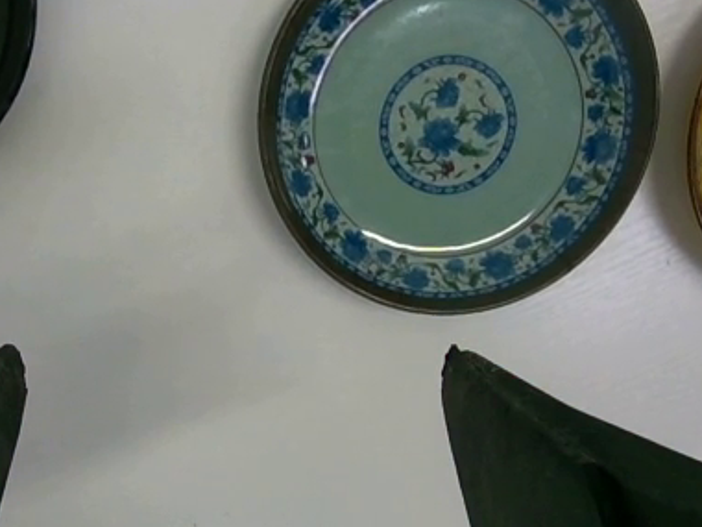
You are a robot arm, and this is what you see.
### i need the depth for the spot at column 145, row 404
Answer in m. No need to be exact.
0.31 meters.

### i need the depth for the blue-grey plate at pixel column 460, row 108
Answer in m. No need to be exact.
0.29 meters.

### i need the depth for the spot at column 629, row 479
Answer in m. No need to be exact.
0.08 meters.

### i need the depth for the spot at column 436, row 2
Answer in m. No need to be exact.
0.28 meters.

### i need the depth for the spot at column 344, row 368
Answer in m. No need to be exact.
0.31 meters.

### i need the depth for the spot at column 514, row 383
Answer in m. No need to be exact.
0.12 meters.

